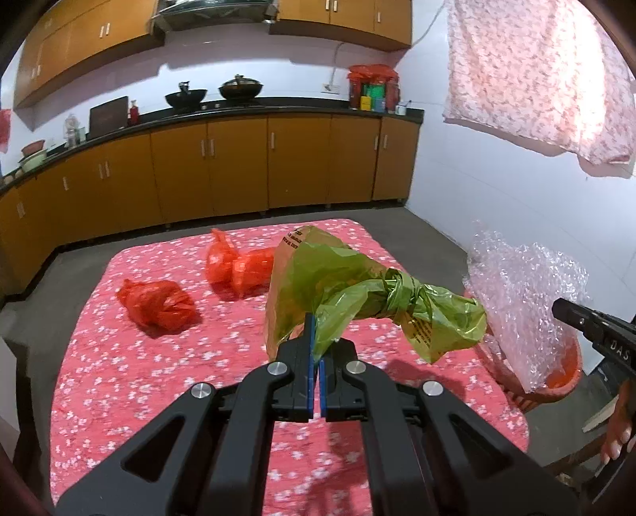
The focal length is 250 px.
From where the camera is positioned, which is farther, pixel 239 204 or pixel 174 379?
pixel 239 204

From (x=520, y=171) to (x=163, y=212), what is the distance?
2.204m

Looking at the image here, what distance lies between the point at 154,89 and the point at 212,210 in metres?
1.228

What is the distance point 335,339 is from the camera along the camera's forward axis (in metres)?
0.098

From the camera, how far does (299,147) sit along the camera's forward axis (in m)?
1.489

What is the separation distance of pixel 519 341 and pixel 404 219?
1.754 metres

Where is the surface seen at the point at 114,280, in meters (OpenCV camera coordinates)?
(-0.365, 0.040, 0.327)

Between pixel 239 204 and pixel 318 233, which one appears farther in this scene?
pixel 239 204

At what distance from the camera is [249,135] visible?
134.6 cm

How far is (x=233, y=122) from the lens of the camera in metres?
1.264

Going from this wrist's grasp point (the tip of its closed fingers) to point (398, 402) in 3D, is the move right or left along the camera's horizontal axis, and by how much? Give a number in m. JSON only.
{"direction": "right", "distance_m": 0.024}

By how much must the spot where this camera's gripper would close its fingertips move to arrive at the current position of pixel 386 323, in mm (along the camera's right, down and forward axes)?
(88, 49, 166)

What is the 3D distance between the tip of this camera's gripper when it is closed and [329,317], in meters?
0.028

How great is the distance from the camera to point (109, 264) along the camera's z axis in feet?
1.200

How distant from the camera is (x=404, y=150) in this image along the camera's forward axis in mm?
1706

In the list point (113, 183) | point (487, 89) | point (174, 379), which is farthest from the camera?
point (113, 183)

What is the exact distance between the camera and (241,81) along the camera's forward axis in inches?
49.45

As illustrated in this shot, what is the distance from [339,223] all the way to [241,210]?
1248 millimetres

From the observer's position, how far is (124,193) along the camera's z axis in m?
1.218

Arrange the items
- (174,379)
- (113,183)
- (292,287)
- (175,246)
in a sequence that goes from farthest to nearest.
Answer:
(113,183) > (175,246) > (174,379) > (292,287)

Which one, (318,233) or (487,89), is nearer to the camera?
(318,233)

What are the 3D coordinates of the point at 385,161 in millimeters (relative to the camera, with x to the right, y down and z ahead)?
(520, -735, 1718)

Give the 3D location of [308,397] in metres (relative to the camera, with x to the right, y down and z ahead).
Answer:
(-0.003, 0.044, 0.067)

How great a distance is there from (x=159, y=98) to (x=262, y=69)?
880mm

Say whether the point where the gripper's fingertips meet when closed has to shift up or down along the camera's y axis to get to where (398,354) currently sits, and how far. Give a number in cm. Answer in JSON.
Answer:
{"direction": "down", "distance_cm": 7.6}

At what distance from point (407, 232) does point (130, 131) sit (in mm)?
1988

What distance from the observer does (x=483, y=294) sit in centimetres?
23.1
